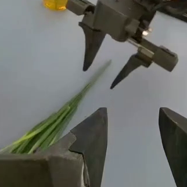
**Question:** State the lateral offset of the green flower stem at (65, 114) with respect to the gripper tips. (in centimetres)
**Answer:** left: 9.4

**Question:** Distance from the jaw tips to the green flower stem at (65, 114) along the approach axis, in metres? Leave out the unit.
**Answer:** 0.176

